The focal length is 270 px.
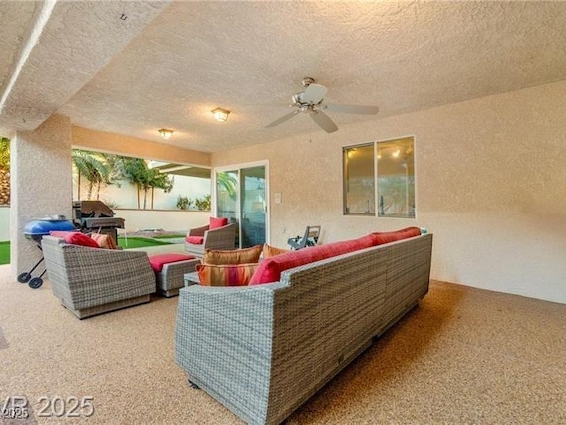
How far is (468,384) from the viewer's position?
1.66 meters

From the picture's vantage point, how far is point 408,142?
4.24 m

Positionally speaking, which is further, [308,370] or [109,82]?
[109,82]

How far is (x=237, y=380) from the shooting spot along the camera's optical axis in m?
1.36

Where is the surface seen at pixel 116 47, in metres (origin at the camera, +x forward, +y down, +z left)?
(2.06, -1.22, 1.23)

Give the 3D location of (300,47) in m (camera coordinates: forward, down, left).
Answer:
(2.45, -1.49, -0.16)

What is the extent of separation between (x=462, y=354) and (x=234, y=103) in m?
3.74

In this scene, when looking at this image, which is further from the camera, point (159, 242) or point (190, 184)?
point (190, 184)

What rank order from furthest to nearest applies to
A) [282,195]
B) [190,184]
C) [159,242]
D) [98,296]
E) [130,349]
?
[190,184]
[159,242]
[282,195]
[98,296]
[130,349]

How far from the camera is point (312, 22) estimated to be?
2.12m

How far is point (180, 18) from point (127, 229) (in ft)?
25.7

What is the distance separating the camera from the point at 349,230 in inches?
192

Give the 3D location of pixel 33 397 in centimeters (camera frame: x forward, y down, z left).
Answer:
(161, 106, 142)

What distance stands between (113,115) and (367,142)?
4176 millimetres

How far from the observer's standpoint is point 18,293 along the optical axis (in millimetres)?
3538

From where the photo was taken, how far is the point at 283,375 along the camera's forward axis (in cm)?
127

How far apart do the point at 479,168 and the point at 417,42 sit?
2.09m

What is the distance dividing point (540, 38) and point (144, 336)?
4.23 meters

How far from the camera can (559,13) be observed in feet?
6.45

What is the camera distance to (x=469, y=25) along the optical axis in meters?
2.12

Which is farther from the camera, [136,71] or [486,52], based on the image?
[136,71]

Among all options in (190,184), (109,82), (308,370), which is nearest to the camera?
(308,370)

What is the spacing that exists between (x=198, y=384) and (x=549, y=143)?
4310 millimetres
